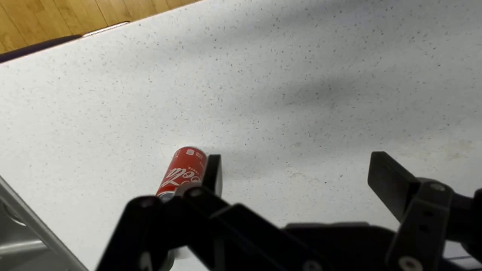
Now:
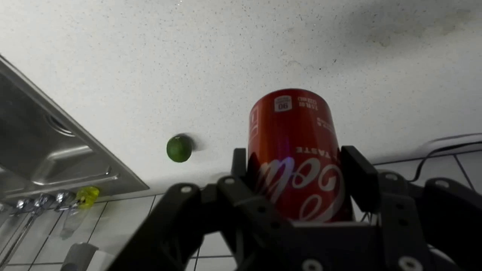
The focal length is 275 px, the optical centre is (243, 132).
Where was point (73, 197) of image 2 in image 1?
out of view
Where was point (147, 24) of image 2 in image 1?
[147, 127]
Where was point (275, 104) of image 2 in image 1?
moved
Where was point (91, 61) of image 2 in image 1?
[75, 158]
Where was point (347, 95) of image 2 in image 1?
[352, 209]
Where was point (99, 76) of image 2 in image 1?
[81, 174]
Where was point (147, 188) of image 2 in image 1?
out of view
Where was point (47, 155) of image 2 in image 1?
out of view
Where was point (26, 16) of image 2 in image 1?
[12, 109]
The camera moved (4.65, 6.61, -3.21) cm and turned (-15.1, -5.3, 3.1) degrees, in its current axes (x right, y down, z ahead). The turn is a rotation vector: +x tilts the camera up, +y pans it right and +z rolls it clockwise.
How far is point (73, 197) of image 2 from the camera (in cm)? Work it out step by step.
In image 1: out of view, so can't triangulate
Depth ~ 91.5 cm
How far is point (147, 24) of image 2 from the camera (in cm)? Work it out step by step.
In image 1: (147, 127)
Lens distortion: small
With the camera's turn undone = (147, 127) rotated by (15.1, 5.3, -3.1) degrees = (170, 58)
Shift in y = 58 - 24 = 34 px
Pixels from centre = 58 - 132 = -74 px
Depth = (focal length * move down - pixels from centre * move ahead) / shift = (275 * 6.61 - (-74) * (-3.21)) / 34 = (1817.75 - 237.54) / 34 = 1580.21 / 34 = 46.5 cm
